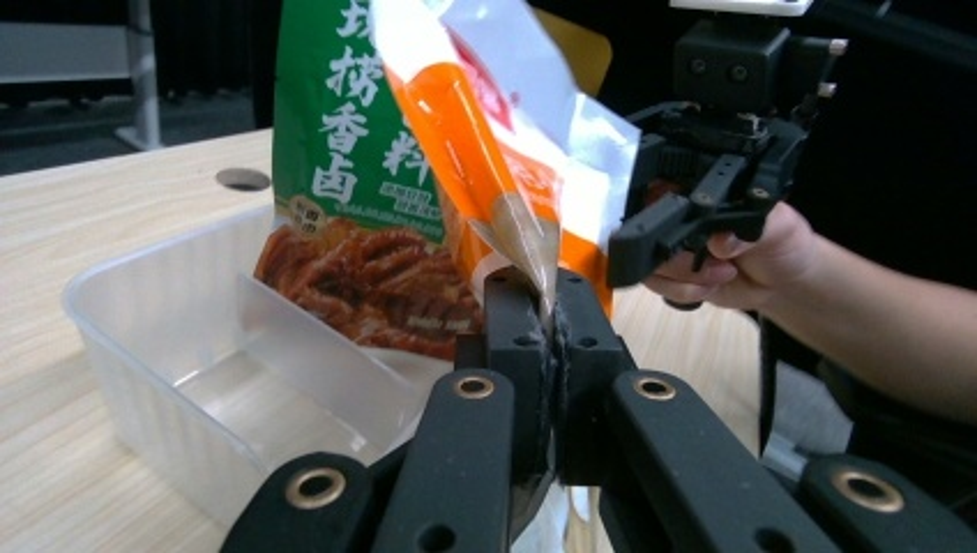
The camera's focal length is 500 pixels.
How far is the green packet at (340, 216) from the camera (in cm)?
27.9
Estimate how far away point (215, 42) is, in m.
2.043
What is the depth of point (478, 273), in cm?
11.3
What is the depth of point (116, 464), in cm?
24.2
